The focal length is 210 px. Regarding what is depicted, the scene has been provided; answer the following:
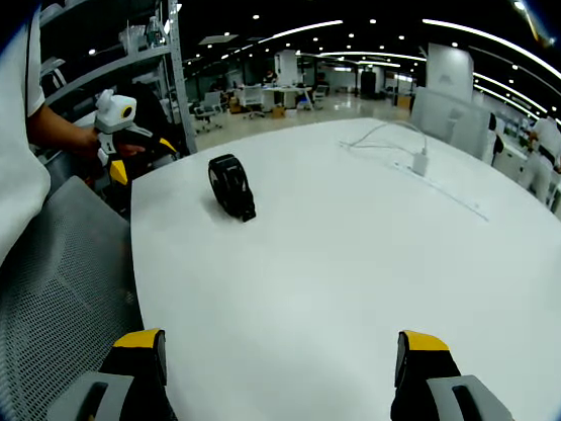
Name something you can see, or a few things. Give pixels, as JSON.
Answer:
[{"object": "grey mesh chair", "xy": [47, 293]}]

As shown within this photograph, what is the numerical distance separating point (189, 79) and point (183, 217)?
574.0 centimetres

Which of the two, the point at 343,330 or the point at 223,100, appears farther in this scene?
the point at 223,100

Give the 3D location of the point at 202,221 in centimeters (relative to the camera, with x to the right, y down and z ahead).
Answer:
(-12.2, 1.5, 32.0)

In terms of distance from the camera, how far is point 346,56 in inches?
183.83

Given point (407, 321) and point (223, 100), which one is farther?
point (223, 100)

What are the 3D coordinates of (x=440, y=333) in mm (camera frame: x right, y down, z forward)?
(163, 120, 145)

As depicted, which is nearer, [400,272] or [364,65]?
[400,272]

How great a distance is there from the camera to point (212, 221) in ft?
1.043

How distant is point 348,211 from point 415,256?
0.123m

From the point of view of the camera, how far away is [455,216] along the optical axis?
0.289m

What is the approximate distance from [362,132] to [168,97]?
1125mm

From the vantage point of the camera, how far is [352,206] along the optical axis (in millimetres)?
323

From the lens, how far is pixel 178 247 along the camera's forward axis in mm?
273

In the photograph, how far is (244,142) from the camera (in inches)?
25.38

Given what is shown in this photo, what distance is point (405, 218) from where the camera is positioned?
11.53 inches

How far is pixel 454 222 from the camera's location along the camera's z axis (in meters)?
0.276

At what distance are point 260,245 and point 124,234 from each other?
0.918 ft
